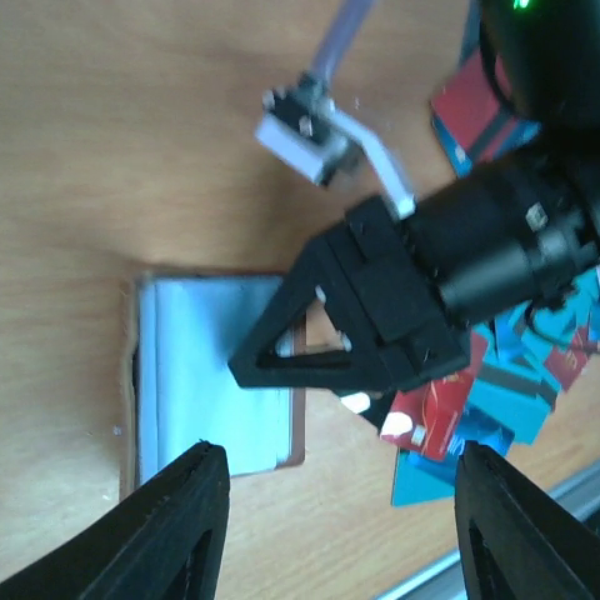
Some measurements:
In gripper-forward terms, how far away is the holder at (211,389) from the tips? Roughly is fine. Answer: 11 centimetres
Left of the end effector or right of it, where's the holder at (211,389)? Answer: left
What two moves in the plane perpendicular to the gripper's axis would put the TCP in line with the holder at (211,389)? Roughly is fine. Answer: left: 6 centimetres, then down: 6 centimetres
